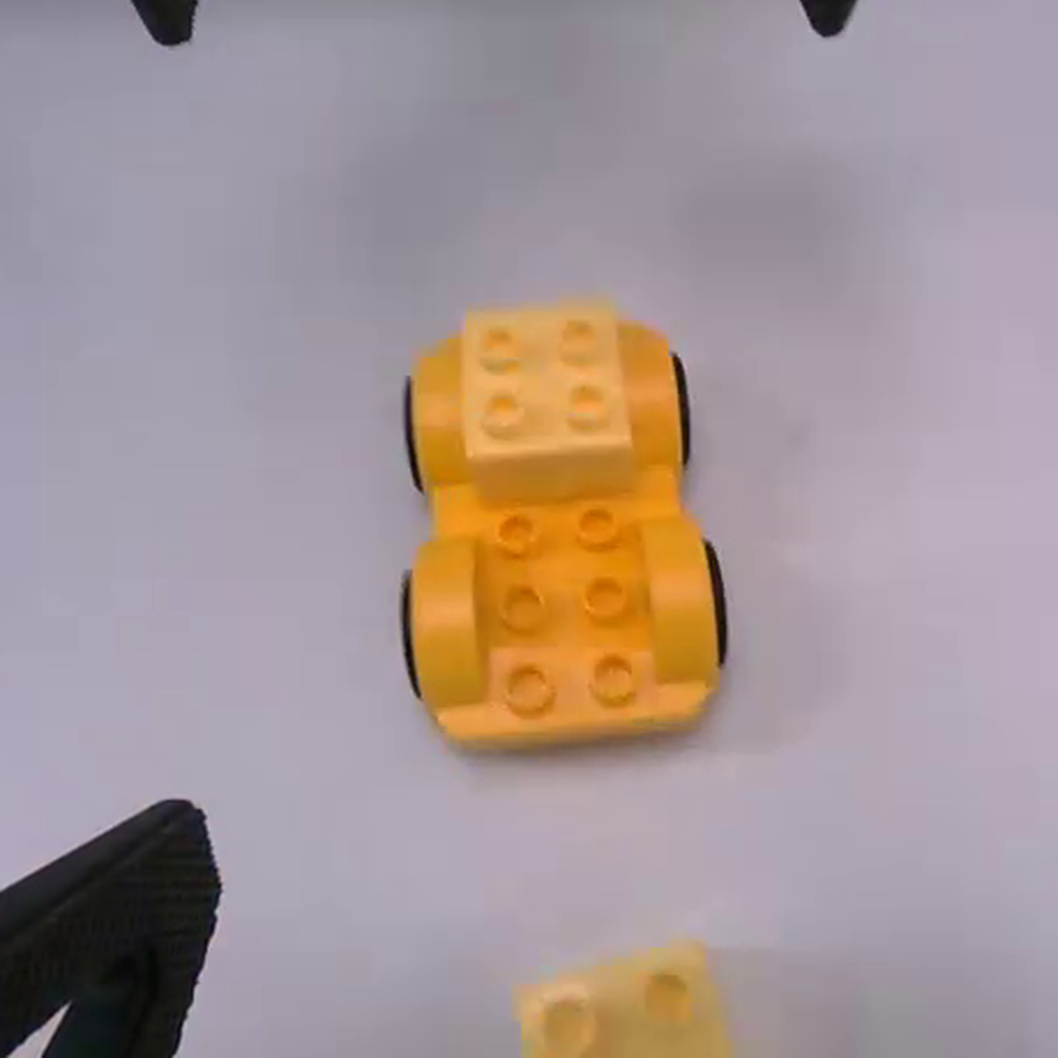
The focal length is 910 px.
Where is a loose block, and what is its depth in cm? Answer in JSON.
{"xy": [625, 1008], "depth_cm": 14.5}
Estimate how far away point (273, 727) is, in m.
0.186
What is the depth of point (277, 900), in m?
0.170
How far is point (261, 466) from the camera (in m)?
0.216
